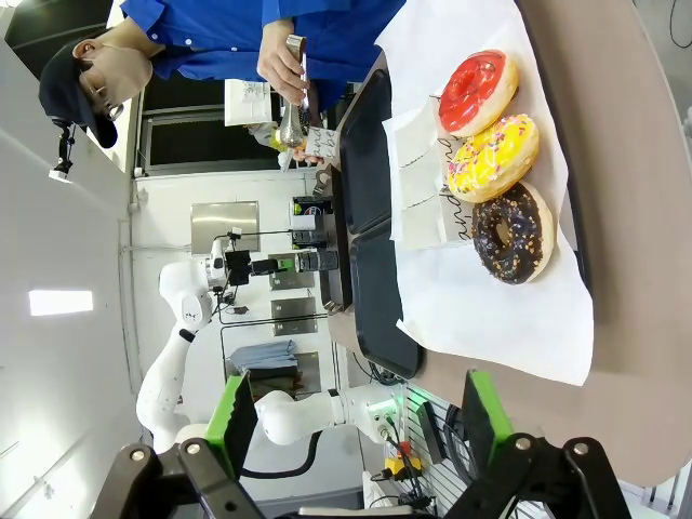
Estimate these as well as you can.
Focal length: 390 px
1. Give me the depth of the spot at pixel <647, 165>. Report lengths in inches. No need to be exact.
Approximately 8 inches.
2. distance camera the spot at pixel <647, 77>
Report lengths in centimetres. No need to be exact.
Depth: 18 centimetres.
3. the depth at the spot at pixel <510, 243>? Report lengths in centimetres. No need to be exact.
Depth: 30 centimetres.
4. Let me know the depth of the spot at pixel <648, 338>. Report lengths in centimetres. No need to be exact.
21 centimetres.
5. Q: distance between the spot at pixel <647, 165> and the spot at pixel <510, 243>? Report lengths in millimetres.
About 128 millimetres apart.
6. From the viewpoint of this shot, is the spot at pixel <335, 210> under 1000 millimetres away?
yes
